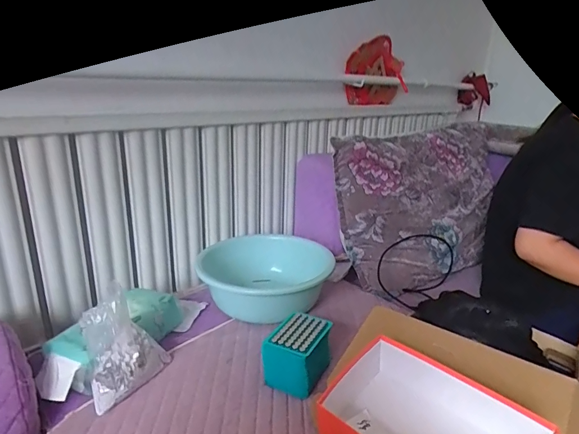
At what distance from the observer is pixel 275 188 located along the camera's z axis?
1.297m

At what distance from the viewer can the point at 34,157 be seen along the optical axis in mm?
903

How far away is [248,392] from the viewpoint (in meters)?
0.778

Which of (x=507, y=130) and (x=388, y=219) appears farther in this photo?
(x=507, y=130)

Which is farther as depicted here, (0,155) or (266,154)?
(266,154)

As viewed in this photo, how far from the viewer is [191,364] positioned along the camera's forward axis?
84.6 centimetres

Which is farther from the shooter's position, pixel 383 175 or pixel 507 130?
pixel 507 130

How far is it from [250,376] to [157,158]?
0.593m

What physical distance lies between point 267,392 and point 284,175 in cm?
70.9

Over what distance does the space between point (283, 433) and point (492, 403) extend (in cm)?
34.0

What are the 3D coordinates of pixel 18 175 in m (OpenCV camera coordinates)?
(-0.620, -0.095, 0.917)

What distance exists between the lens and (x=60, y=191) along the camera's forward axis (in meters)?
1.068

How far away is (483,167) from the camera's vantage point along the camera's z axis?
1383 millimetres

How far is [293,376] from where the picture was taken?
0.757 metres

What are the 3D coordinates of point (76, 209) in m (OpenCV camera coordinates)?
(-0.624, -0.022, 1.171)

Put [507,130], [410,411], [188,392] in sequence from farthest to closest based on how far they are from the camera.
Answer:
[507,130] → [188,392] → [410,411]

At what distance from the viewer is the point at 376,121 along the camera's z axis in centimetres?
153.6

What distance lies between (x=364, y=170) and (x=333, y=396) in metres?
0.591

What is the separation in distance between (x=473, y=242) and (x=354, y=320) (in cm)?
49.0

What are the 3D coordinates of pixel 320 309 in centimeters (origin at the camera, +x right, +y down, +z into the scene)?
(8.2, 24.3, 105.2)

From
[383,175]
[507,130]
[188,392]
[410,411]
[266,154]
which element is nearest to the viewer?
[410,411]

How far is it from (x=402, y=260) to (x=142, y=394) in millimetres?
736

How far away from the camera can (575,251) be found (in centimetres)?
89.5
